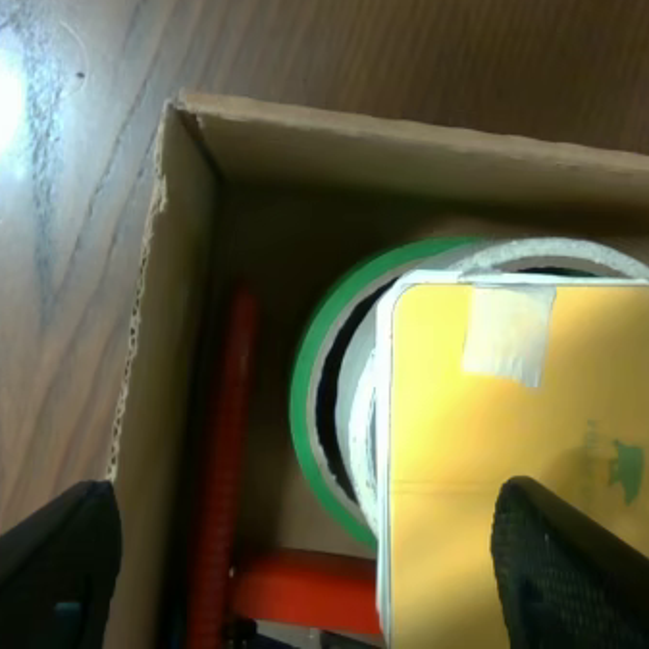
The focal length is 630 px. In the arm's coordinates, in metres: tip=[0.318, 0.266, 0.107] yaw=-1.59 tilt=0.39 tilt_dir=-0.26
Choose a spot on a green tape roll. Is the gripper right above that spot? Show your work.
Green tape roll: at (330, 359)
Where the gripper would land: (272, 386)
Offset right in the picture ≈ 0.012 m
Offset up in the picture ≈ 0.017 m
Picture right, in the arm's axes = (cos(yaw), sin(yaw)) = (cos(-1.59), sin(-1.59)) = (-0.019, -1.000)
Picture up, in the arm's axes = (-sin(yaw), cos(yaw)) = (1.000, -0.019)
Move = offset right * picture right + offset up * picture up = 0.012 * (-0.019, -1.000) + 0.017 * (1.000, -0.019) = (0.017, -0.012) m
Goal = tip + move = (0.318, 0.266) + (0.017, -0.012) = (0.335, 0.254) m
Distance to move = sqrt(0.017^2 + (-0.012)^2) = 0.021 m
Lined up (within 0.02 m)? 0.021 >= 0.02, so no
